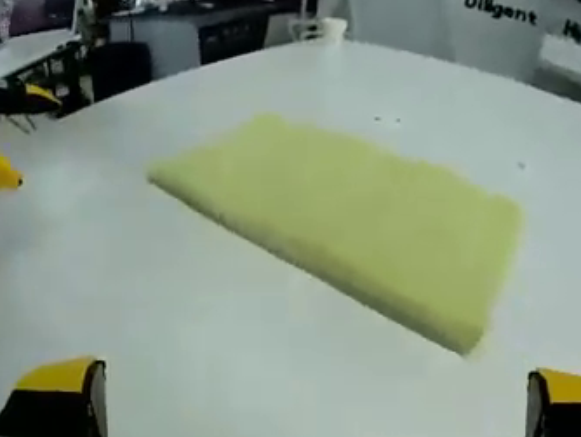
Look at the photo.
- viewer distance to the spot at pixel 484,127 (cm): 53.8
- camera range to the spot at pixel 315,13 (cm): 250.5
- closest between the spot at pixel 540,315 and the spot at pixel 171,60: spot at pixel 540,315
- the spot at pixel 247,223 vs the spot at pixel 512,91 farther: spot at pixel 512,91
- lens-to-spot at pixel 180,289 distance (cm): 27.4
